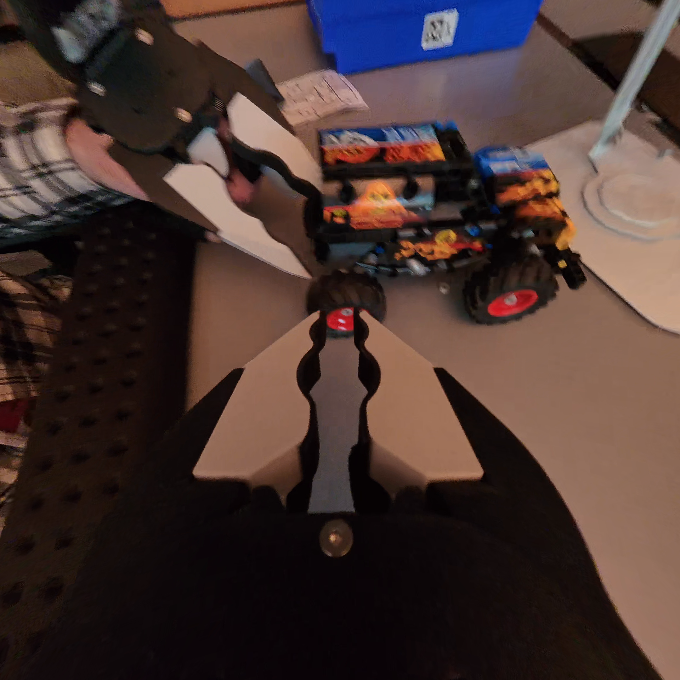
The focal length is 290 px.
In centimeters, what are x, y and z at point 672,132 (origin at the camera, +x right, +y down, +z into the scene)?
(36.3, -22.7, 31.2)

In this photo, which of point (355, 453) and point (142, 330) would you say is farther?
point (142, 330)

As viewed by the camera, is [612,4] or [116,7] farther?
[612,4]

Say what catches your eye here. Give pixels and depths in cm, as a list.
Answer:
- truck (423, 220): 15.6 cm
- dark studded mat (110, 349): 20.7 cm
- blue bin (423, 33): 36.9 cm
- paper sheet (320, 95): 37.4 cm

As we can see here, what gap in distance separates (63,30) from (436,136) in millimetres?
180

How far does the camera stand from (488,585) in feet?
0.145

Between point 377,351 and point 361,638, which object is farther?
point 377,351

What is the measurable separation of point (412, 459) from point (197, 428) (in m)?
0.054

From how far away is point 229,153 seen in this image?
0.206 m

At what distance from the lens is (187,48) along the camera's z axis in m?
0.166

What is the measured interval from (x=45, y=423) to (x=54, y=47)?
0.208m

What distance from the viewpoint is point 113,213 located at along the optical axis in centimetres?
27.0

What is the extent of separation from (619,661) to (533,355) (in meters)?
0.202

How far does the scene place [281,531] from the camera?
50 millimetres

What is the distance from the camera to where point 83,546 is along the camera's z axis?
0.155m

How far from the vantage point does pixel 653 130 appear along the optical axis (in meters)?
0.310

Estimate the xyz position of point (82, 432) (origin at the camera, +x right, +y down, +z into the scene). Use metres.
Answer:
(-0.165, 0.059, 0.183)

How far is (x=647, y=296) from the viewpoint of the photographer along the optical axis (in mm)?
222
